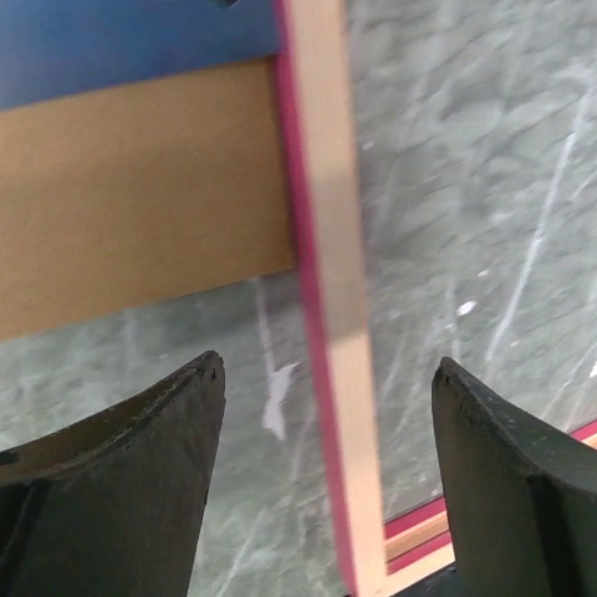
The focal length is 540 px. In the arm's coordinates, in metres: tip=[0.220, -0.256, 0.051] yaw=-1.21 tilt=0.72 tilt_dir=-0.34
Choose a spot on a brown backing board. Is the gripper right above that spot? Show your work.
Brown backing board: at (47, 248)
Spot straight below the gripper: (276, 318)
Gap right in the image ≈ -0.064 m
Gap up in the image ≈ 0.033 m
Image right, in the arm's axes = (cos(yaw), sin(yaw)) = (cos(-1.21), sin(-1.21)) = (0.353, -0.936)
Image up, in the arm's axes = (-sin(yaw), cos(yaw)) = (0.936, 0.353)
Move = gap right · image right + gap up · image up = -0.064 · (0.353, -0.936) + 0.033 · (0.936, 0.353) = (0.008, 0.072) m
Target = tip + move = (0.220, -0.256) + (0.008, 0.072) = (0.228, -0.184) m
Length of the move = √(0.008² + 0.072²) = 0.072 m
Lined up (within 0.02 m)? 0.072 ≥ 0.02, so no
